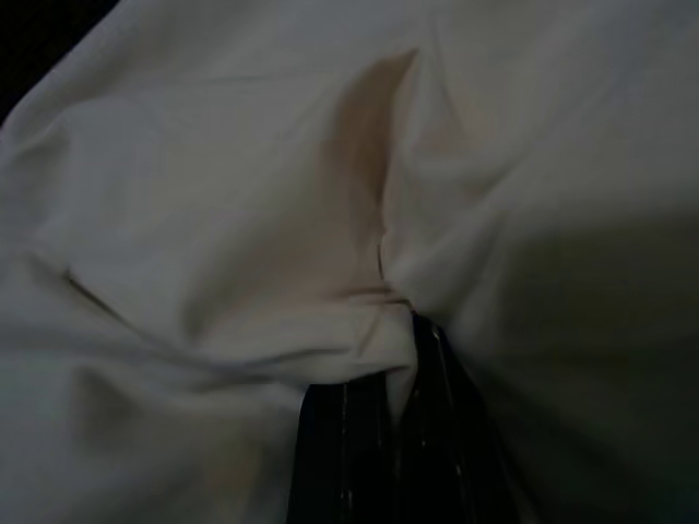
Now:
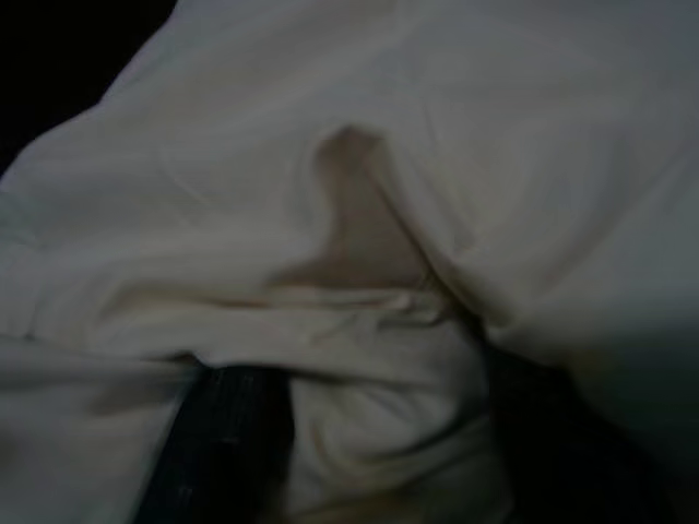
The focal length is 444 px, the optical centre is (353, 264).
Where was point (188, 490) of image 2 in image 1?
on the gripper
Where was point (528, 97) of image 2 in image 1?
out of view
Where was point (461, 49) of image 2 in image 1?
out of view
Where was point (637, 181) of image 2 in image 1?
out of view
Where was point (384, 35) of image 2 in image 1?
out of view
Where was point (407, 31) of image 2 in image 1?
out of view
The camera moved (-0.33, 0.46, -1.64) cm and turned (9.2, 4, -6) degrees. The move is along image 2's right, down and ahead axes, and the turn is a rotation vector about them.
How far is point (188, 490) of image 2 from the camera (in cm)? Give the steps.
Match in image 1: it moves with the camera, so can't triangulate
Depth ≈ 5.9 cm
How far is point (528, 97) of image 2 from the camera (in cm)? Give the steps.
Match in image 1: out of view, so can't triangulate
Depth ≈ 8.6 cm
